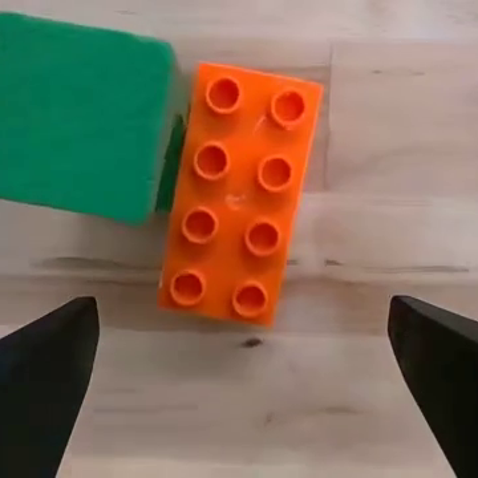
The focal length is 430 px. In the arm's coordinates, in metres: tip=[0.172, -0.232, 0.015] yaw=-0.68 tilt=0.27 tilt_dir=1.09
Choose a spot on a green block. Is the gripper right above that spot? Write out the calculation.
Green block: pixel (85, 101)
Spot straight below the gripper: (248, 311)
Error right in the image ≈ -0.029 m
Error up in the image ≈ 0.045 m
Image right, in the arm's axes = (cos(yaw), sin(yaw)) = (cos(-0.68), sin(-0.68)) = (0.778, -0.629)
Image up, in the arm's axes = (-sin(yaw), cos(yaw)) = (0.629, 0.778)
Move = error right × image right + error up × image up = -0.029 × (0.778, -0.629) + 0.045 × (0.629, 0.778) = (0.006, 0.053) m
New position = tip + move = (0.172, -0.232) + (0.006, 0.053) = (0.178, -0.179) m
Length of the move = √(0.006² + 0.053²) = 0.053 m
Lined up (within 0.02 m)? 0.053 ≥ 0.02, so no
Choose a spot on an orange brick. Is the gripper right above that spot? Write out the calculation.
Orange brick: pixel (254, 106)
Spot straight below the gripper: (248, 311)
Error right in the image ≈ 0.001 m
Error up in the image ≈ 0.051 m
Image right, in the arm's axes = (cos(yaw), sin(yaw)) = (cos(-0.68), sin(-0.68)) = (0.778, -0.629)
Image up, in the arm's axes = (-sin(yaw), cos(yaw)) = (0.629, 0.778)
Move = error right × image right + error up × image up = 0.001 × (0.778, -0.629) + 0.051 × (0.629, 0.778) = (0.033, 0.039) m
New position = tip + move = (0.172, -0.232) + (0.033, 0.039) = (0.205, -0.193) m
Length of the move = √(0.033² + 0.039²) = 0.051 m
Lined up (within 0.02 m)? 0.051 ≥ 0.02, so no
